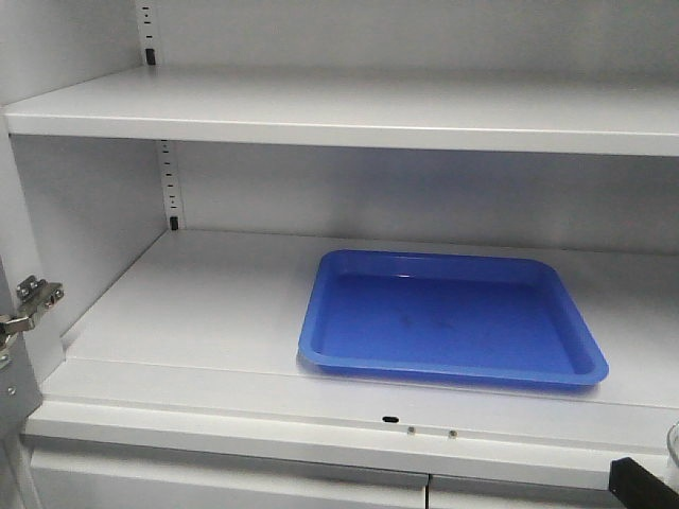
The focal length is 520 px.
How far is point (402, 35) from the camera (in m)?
0.771
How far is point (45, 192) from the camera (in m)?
0.594
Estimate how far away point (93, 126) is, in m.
0.499
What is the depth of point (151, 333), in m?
0.655
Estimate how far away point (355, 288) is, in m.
0.741
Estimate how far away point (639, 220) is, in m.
0.842
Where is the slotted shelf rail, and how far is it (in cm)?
(148, 22), 79.8 cm
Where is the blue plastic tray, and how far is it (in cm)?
(465, 316), 67.8 cm
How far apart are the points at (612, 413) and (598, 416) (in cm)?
1.8
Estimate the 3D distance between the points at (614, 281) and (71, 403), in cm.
73.2
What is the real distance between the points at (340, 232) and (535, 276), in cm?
33.1
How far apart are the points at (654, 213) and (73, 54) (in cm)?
86.8
